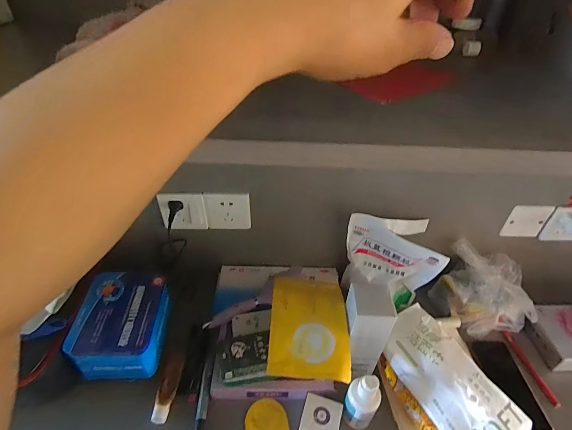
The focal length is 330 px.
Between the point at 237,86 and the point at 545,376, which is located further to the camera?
the point at 545,376

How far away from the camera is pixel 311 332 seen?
51.3cm

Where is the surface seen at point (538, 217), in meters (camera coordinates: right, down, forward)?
(0.543, 0.005, 0.715)

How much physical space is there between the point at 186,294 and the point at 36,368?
0.273m

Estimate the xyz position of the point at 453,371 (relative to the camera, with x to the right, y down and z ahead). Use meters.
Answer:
(0.274, 0.255, 0.542)

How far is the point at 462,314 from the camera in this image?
715 millimetres

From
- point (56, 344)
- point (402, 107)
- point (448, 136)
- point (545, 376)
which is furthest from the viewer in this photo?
point (545, 376)

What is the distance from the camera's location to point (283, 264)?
79.3 centimetres

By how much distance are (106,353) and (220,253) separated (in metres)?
0.296

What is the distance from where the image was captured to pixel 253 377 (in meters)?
0.557

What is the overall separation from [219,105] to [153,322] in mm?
501

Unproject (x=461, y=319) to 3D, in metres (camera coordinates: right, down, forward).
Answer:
(0.379, 0.225, 0.716)

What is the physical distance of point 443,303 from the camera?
0.748 meters

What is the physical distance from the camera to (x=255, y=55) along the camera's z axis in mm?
134

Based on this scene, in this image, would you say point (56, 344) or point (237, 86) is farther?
point (56, 344)

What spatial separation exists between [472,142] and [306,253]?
1.944 ft

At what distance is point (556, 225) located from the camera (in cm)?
70.5

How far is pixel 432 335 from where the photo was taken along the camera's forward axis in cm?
58.7

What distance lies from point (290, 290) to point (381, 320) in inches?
6.38

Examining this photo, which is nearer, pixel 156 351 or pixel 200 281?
pixel 156 351

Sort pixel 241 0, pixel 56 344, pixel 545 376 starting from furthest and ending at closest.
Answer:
pixel 545 376 → pixel 56 344 → pixel 241 0

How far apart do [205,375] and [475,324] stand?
0.567m

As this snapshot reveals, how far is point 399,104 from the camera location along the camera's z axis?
27.3cm
